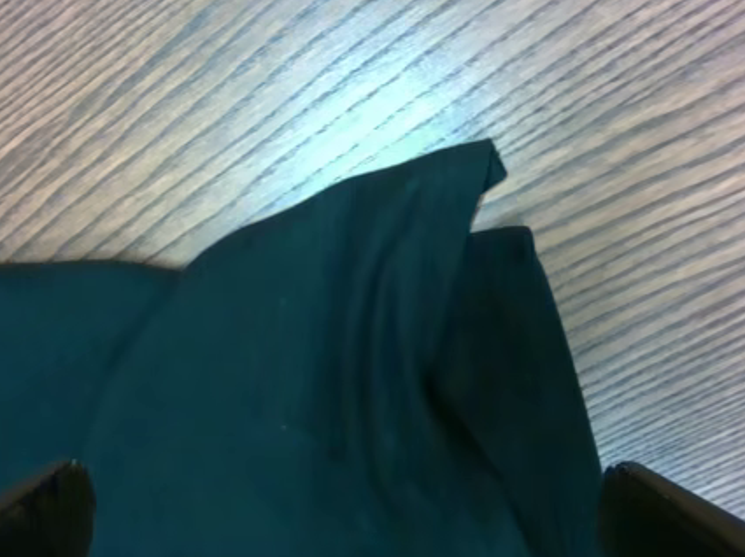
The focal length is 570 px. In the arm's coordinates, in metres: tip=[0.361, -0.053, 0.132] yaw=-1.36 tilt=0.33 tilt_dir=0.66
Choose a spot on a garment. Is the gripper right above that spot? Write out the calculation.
Garment: at (307, 398)
Spot straight below the gripper: (395, 326)
Offset right in the image ≈ -0.037 m
Offset up in the image ≈ -0.033 m
Image right, in the arm's axes = (cos(yaw), sin(yaw)) = (cos(-1.36), sin(-1.36)) = (0.209, -0.978)
Image up, in the arm's axes = (-sin(yaw), cos(yaw)) = (0.978, 0.209)
Move = offset right · image right + offset up · image up = -0.037 · (0.209, -0.978) + (-0.033) · (0.978, 0.209) = (-0.040, 0.029) m
Goal = tip + move = (0.361, -0.053) + (-0.040, 0.029) = (0.321, -0.024) m
Distance to move = √((-0.040)² + 0.029²) = 0.049 m
Lined up (within 0.02 m)? 0.049 ≥ 0.02, so no
